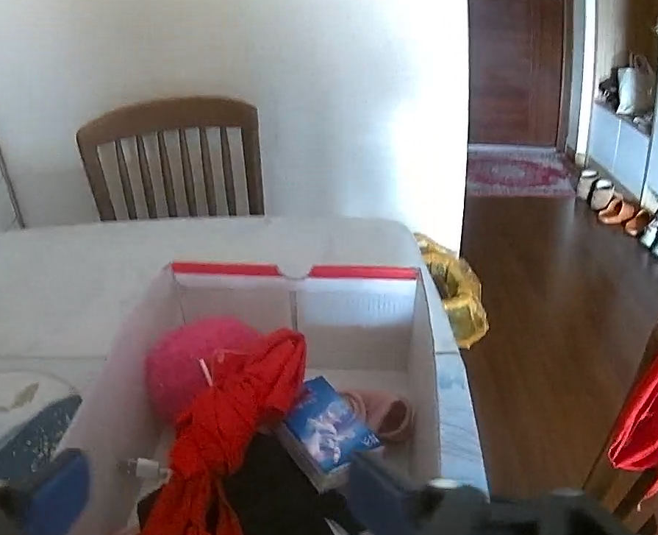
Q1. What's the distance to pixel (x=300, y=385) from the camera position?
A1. From the viewpoint of this photo, pixel (x=300, y=385) is 13.4 inches away.

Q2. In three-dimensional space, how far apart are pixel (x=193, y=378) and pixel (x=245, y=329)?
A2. Pixel (x=193, y=378) and pixel (x=245, y=329) sit about 2.3 inches from each other.

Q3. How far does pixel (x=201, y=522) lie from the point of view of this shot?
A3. Pixel (x=201, y=522) is at a depth of 10.1 inches.

